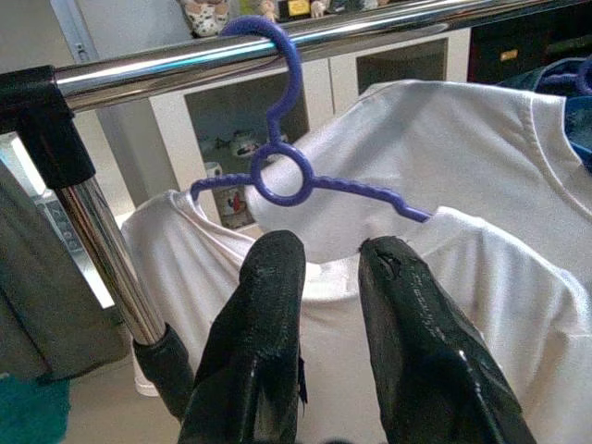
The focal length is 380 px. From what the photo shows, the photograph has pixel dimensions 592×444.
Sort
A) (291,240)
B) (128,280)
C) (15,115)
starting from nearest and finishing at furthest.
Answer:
1. (291,240)
2. (15,115)
3. (128,280)

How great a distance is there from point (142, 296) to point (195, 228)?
0.220 ft

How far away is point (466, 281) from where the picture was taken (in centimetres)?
23.0

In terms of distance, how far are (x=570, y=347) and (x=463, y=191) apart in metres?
0.127

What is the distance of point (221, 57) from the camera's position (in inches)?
7.55

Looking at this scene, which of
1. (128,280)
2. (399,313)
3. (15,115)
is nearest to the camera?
(399,313)

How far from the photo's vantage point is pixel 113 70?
182mm

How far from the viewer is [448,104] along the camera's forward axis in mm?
292

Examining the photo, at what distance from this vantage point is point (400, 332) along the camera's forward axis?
6.5 centimetres

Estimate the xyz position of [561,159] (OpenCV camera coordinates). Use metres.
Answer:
(0.185, -0.047, 0.260)

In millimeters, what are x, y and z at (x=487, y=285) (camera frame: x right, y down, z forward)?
(115, 36, 226)

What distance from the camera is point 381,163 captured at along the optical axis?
319mm

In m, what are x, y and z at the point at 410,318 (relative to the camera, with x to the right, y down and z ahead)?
(0.020, 0.016, 0.065)

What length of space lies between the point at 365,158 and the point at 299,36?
0.411ft

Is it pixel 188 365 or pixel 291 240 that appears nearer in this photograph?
pixel 291 240

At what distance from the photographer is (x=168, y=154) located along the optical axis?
2.578ft

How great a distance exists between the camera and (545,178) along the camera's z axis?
0.876ft

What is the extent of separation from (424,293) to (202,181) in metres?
0.234

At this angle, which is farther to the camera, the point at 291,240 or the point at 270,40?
the point at 270,40

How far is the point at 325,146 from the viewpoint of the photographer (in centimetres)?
31.2

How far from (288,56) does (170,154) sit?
66.1 cm

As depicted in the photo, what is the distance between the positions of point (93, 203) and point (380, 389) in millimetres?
190

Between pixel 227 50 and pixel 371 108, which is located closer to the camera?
pixel 227 50
